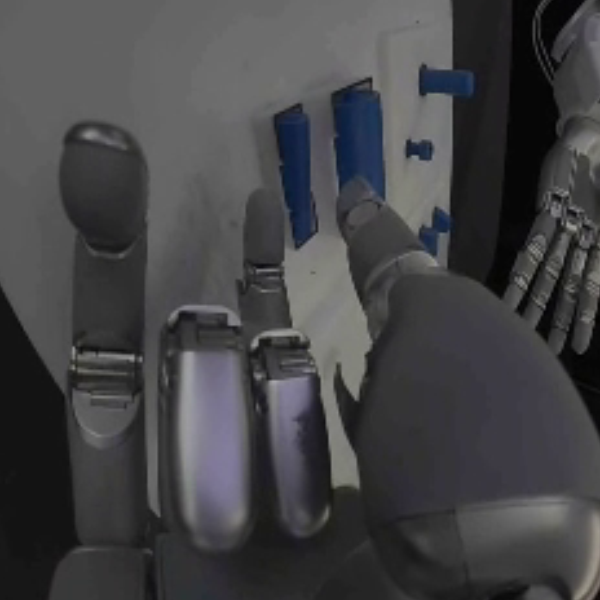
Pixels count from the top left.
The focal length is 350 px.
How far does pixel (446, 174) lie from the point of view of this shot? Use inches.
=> 13.5
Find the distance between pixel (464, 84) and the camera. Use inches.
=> 8.8
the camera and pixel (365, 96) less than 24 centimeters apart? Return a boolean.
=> true
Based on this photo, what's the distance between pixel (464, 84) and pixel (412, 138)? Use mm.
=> 55
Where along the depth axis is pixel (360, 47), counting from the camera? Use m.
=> 0.192
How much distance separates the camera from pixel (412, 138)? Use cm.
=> 26.2
